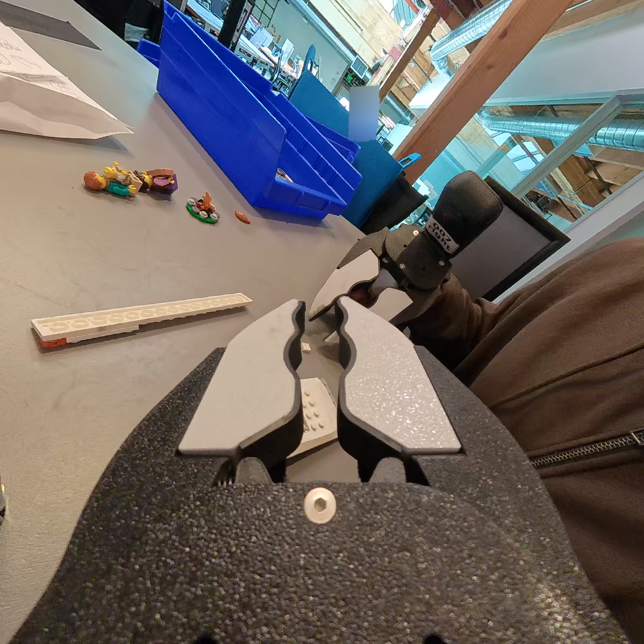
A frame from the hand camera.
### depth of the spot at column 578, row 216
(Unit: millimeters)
3907 mm

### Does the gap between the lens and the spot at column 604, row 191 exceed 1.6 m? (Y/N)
Y

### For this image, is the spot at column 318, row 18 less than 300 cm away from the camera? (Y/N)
N

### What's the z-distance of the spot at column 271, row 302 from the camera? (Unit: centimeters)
26.1 cm

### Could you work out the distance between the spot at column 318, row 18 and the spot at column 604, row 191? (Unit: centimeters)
530.8 cm

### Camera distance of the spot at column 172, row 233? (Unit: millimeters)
236 mm

